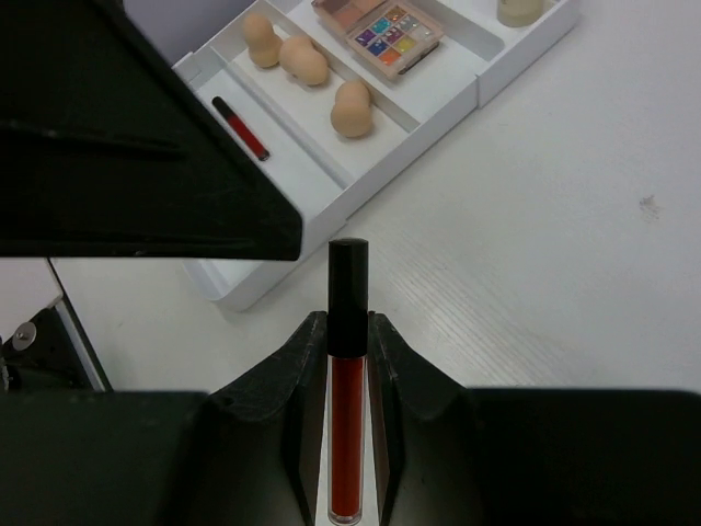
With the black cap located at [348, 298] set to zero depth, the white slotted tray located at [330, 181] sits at 26.5 cm.
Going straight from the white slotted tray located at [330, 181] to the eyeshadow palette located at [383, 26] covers 16.8 cm.
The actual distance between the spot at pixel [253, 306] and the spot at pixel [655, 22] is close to 43.2 cm.
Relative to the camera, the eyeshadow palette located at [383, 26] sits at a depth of 42.5 cm.
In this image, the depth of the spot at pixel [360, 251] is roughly 13.9 cm.
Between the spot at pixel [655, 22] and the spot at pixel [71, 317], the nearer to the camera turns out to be the spot at pixel [655, 22].
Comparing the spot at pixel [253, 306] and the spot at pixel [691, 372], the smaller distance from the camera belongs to the spot at pixel [691, 372].
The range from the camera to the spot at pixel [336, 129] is 40.0 cm.
